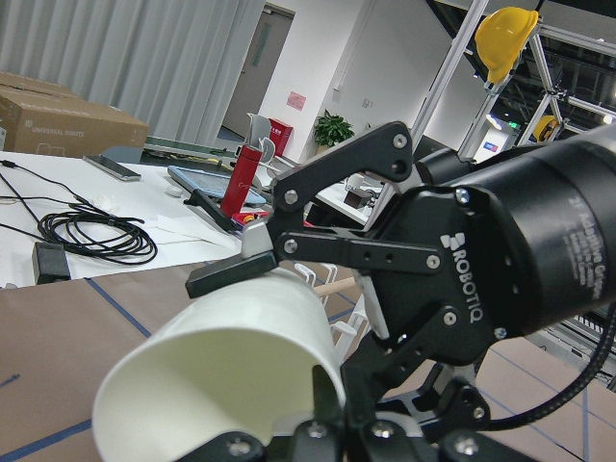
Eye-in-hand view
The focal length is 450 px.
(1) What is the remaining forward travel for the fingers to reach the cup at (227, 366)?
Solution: 3.6cm
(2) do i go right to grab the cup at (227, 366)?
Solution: no
